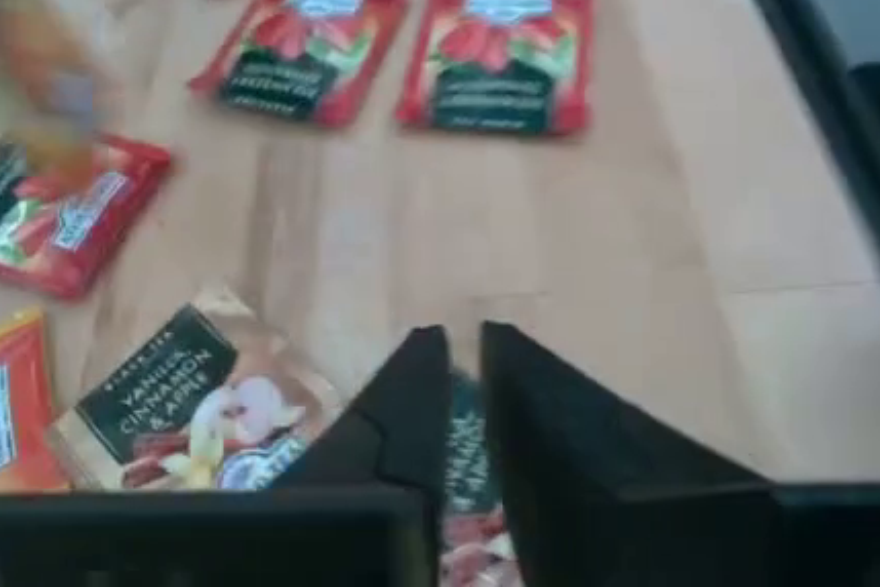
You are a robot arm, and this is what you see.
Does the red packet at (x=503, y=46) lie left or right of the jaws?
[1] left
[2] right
[2] right

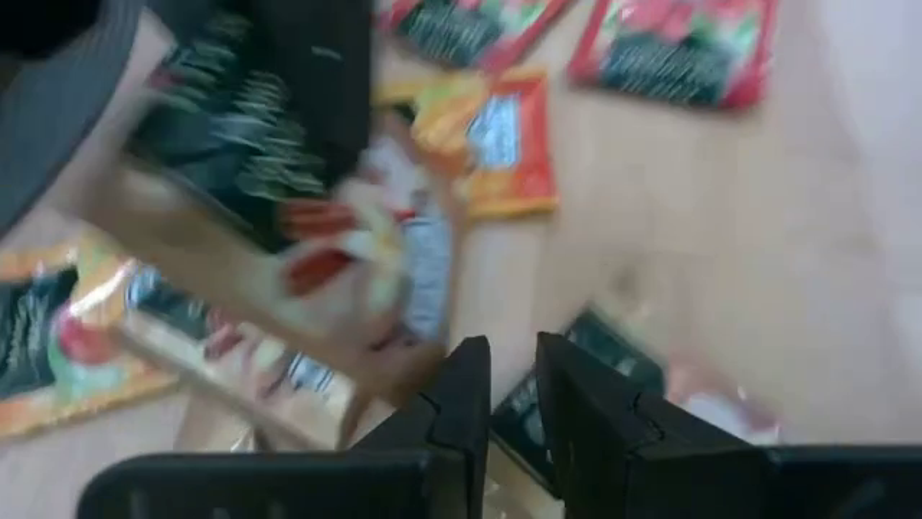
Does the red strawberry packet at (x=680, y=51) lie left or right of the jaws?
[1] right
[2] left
[1] right

